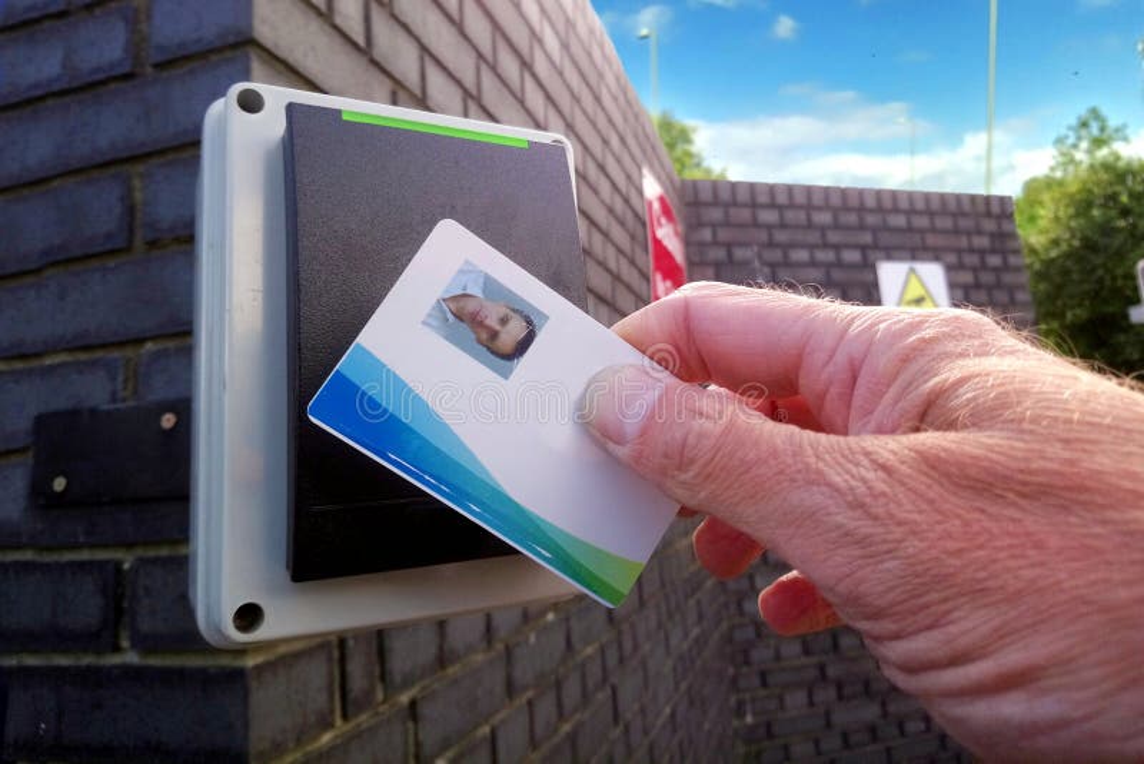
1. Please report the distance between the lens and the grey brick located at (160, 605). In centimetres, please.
64.0 centimetres from the camera.
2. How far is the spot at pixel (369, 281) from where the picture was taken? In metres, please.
Looks like 0.577 metres.
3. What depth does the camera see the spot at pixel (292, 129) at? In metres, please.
Roughly 0.566 metres from the viewpoint.
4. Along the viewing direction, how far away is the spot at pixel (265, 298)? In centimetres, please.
The camera is 55.9 centimetres from the spot at pixel (265, 298).
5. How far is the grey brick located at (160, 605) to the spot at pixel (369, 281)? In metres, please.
Around 0.281 metres.
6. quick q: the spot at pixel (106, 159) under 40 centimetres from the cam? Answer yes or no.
no
